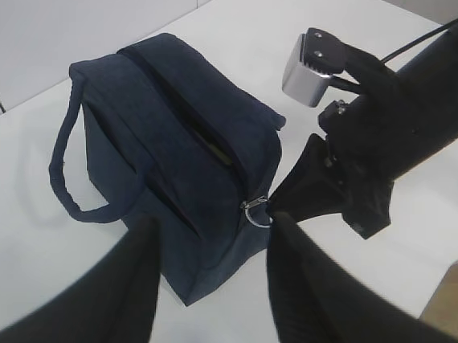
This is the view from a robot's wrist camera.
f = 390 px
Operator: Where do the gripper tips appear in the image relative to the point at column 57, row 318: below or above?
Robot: above
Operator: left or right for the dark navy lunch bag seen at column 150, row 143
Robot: left
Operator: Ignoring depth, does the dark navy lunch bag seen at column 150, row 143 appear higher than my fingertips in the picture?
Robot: yes
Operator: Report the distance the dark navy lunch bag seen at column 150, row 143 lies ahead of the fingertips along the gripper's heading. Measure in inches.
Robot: 7.0
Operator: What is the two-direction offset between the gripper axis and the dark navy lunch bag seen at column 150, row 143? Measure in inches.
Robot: left: 1.8 and down: 1.4
